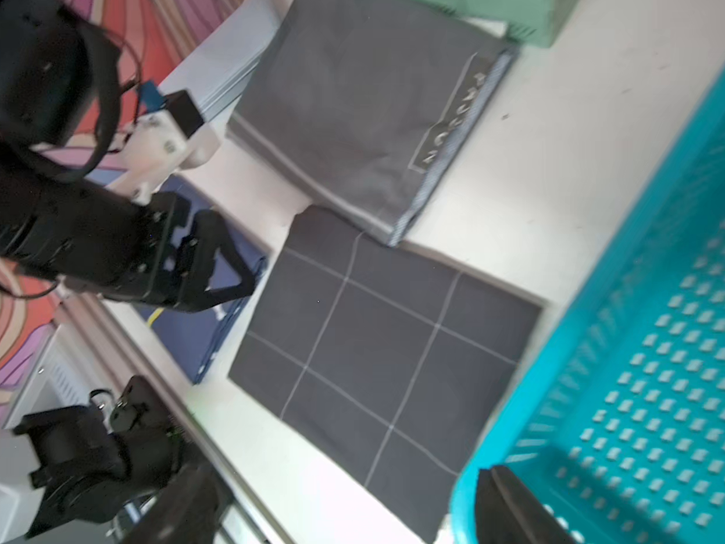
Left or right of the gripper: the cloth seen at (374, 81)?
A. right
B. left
A.

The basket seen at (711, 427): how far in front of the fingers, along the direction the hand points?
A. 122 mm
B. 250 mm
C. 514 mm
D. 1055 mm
A.

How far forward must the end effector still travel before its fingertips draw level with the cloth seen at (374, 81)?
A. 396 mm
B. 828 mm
A.

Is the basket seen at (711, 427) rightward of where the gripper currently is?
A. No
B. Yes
B.

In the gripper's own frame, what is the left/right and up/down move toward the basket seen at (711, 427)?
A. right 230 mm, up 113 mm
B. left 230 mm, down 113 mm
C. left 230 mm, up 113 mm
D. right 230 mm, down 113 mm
D.

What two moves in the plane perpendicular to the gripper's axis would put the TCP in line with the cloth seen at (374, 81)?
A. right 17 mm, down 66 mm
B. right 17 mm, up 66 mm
B.

